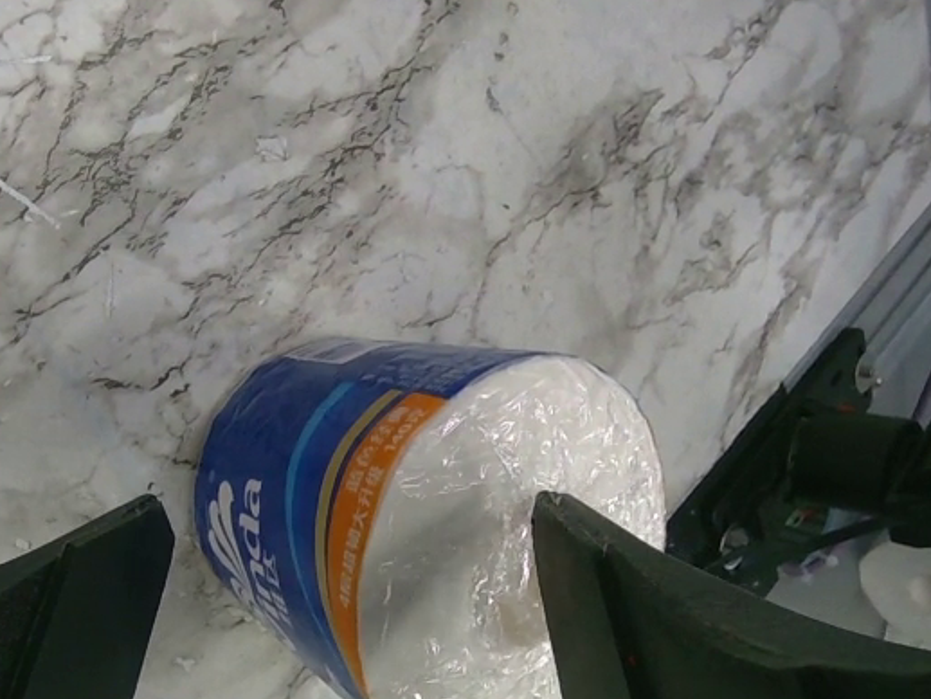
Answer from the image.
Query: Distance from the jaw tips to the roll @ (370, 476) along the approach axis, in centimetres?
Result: 0.6
